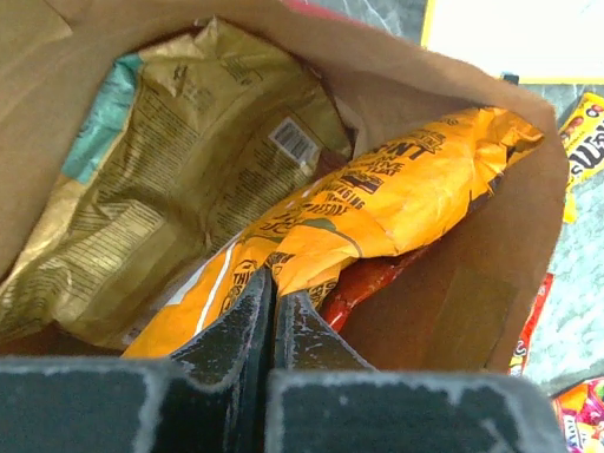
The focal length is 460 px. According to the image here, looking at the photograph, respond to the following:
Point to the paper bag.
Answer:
[478, 281]

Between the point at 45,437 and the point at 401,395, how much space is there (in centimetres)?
2.5

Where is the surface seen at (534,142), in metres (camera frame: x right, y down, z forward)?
(0.084, -0.031, 0.167)

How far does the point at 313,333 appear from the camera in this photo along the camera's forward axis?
0.317 feet

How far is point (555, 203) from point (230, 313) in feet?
0.396

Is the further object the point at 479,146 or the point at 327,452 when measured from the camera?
the point at 479,146

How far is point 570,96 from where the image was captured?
44.1 centimetres

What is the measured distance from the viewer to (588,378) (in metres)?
0.450

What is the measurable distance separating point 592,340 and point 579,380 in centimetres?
4.1

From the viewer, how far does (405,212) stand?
0.496ft

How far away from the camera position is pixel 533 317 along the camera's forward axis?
435mm

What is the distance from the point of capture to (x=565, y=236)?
44.6 cm

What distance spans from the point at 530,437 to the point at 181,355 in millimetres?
64

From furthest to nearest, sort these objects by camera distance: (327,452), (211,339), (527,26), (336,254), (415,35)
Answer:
(415,35)
(527,26)
(336,254)
(211,339)
(327,452)

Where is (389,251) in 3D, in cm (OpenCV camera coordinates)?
(2.8, 0.8, 14.6)

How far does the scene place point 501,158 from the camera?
0.166 meters

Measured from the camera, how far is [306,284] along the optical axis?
0.132 meters

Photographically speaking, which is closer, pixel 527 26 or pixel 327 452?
pixel 327 452
